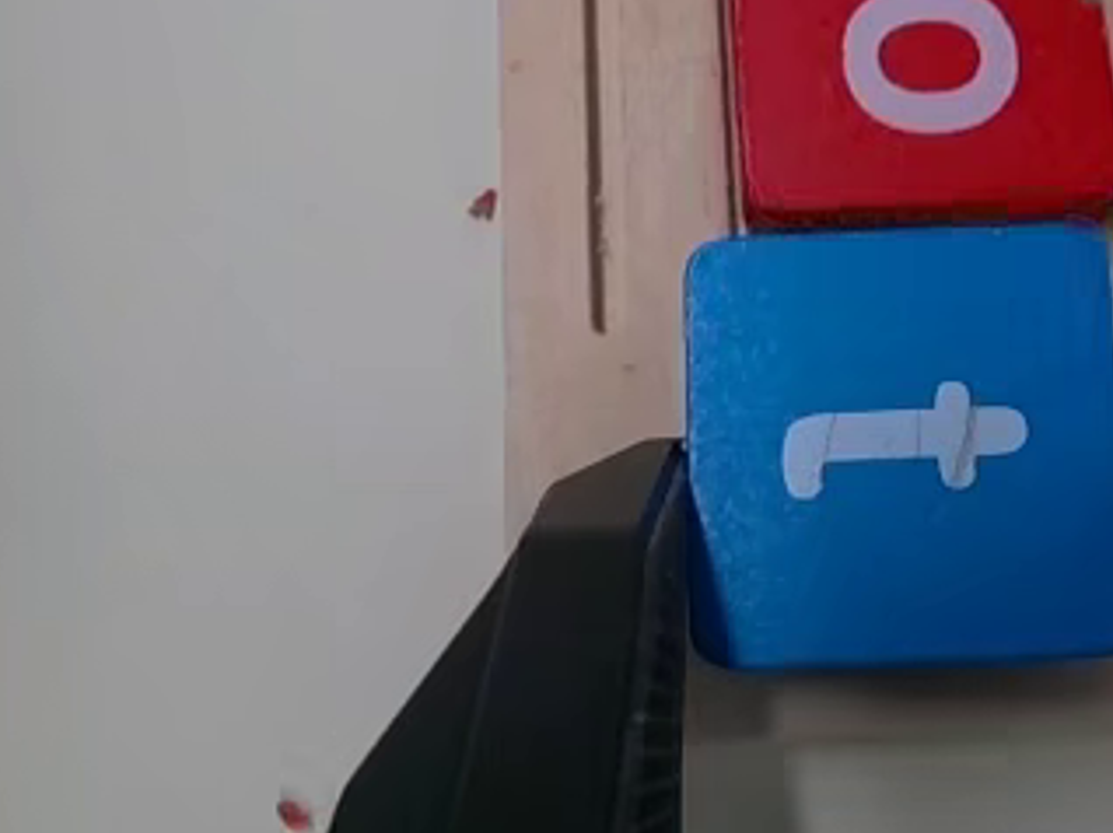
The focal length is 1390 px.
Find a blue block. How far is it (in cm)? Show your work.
Position in the image: (904, 390)
Endpoints: (904, 232), (916, 662)
Span in the image = sqrt((916 - 904)**2 + (662 - 232)**2) = 430 px
Actual span ~ 3.1 cm
Distance = focal length * actual span / span in the image = 1390 * 3.1 / 430 = 10.0 cm
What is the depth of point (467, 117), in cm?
11.8
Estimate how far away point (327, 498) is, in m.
0.11
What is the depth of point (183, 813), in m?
0.11
